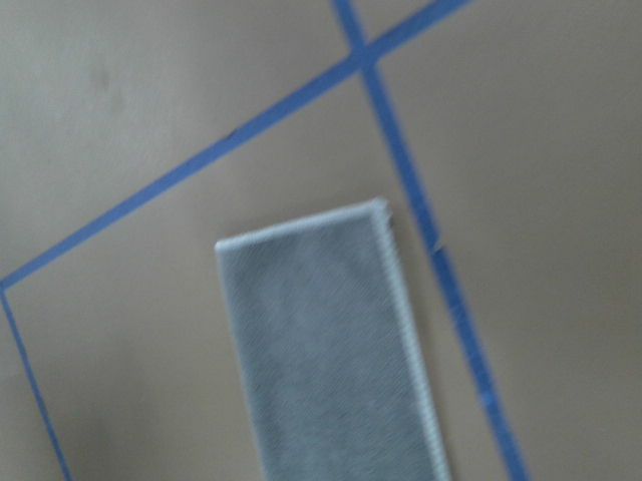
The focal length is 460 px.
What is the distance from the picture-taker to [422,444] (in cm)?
25.4

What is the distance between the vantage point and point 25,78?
0.37 metres

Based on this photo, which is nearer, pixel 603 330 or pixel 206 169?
pixel 603 330

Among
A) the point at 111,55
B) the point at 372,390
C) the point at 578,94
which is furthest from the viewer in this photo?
the point at 111,55

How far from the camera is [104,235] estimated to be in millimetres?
355

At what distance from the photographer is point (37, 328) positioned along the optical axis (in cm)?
41.5

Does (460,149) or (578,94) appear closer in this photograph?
(578,94)

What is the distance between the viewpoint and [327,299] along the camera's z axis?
0.878 ft

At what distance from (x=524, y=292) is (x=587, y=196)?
5.2cm

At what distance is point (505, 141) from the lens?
218 mm

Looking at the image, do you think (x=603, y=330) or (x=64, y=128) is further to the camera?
(x=64, y=128)

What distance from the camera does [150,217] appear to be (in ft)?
1.08

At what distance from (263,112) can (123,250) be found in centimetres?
15.9

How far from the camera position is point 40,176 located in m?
0.38

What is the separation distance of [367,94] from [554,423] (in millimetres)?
190

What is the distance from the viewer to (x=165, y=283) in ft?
1.09

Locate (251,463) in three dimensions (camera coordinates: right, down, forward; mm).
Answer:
(-49, 157, 322)

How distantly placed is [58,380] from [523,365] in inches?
15.22

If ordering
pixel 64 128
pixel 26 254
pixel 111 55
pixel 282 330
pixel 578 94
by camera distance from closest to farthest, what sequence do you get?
pixel 578 94, pixel 282 330, pixel 111 55, pixel 64 128, pixel 26 254

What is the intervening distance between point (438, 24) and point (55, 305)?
0.37 metres

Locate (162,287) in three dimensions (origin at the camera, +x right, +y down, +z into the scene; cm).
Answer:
(-11.6, 3.5, 33.6)

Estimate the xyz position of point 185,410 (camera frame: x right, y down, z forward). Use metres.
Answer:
(-0.101, 0.128, 0.344)

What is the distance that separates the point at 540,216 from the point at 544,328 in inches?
2.09
